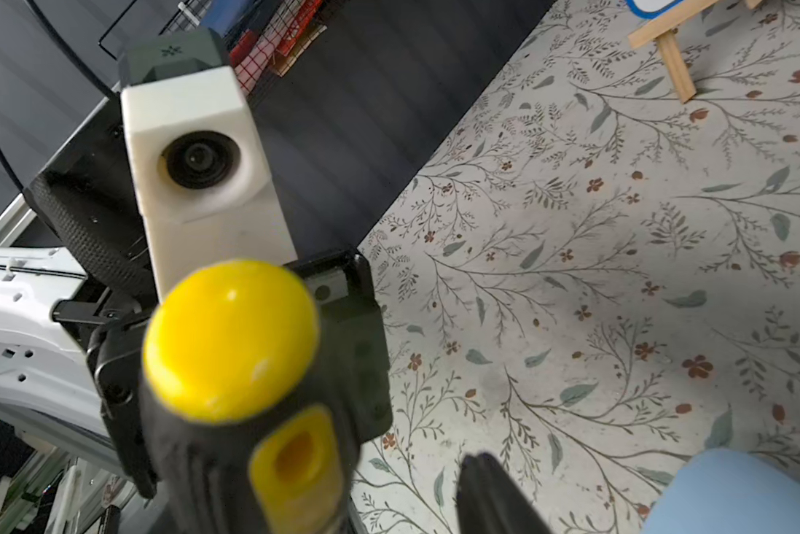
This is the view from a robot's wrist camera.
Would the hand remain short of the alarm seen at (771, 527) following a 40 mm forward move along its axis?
yes
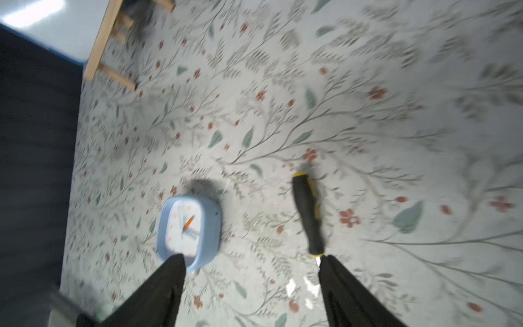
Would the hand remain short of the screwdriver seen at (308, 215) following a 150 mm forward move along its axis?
no
